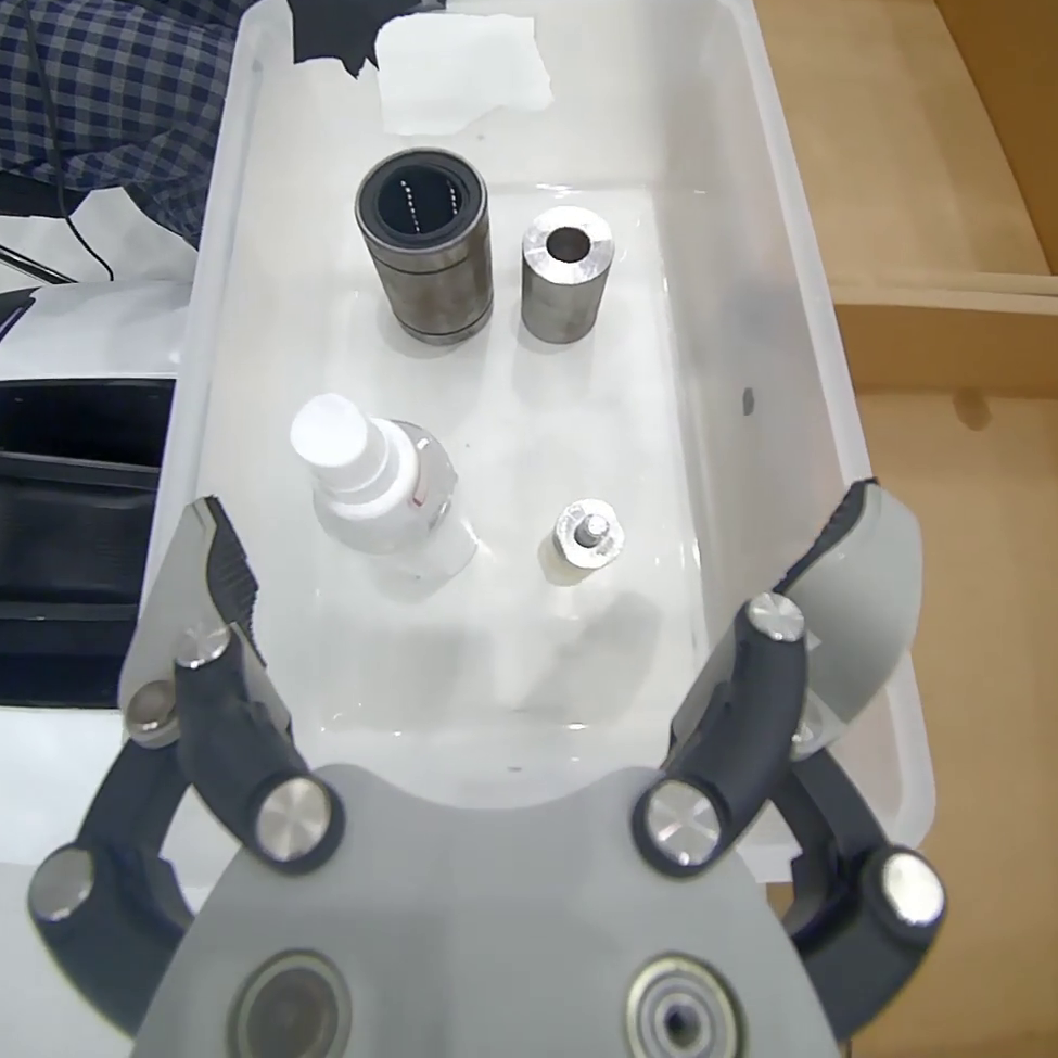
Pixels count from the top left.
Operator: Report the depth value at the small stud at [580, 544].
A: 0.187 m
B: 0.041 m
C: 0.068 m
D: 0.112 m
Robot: A
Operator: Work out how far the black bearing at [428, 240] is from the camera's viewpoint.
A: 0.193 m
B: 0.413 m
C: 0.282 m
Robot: A
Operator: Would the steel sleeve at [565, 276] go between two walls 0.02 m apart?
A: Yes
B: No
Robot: B
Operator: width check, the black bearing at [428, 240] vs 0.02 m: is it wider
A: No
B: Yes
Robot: B
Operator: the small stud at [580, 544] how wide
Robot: 0.025 m
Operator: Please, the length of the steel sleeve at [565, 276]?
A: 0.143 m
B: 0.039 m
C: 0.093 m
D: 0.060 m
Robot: D
